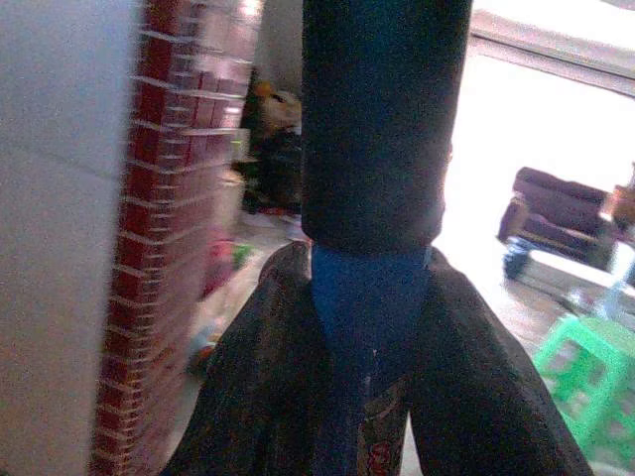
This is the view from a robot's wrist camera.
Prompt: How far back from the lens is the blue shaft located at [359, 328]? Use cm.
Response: About 7 cm.

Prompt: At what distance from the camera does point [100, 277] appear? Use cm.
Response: That's 54 cm.

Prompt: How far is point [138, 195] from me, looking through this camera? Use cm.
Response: About 49 cm from the camera.

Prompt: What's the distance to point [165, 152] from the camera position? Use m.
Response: Approximately 0.47 m.

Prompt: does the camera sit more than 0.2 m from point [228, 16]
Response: Yep.

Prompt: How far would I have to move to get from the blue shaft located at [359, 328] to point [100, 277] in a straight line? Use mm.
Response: Roughly 559 mm.

